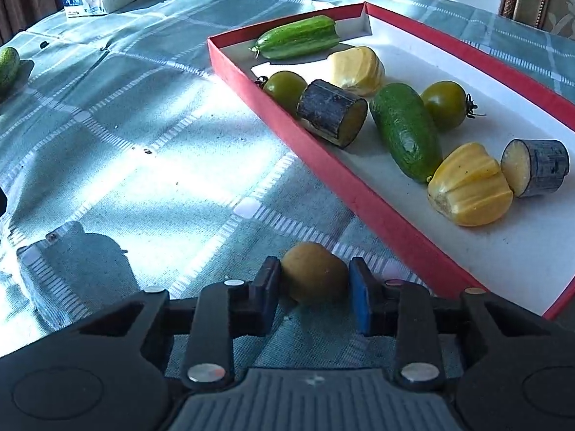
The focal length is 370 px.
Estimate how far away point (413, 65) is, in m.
0.321
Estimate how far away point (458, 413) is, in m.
0.045
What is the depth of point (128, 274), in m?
0.168
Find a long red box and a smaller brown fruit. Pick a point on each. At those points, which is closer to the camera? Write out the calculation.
Long red box: pixel (342, 186), depth: about 19.2 cm
Smaller brown fruit: pixel (315, 278), depth: about 13.0 cm
Depths: 13.0 < 19.2
Closer: smaller brown fruit
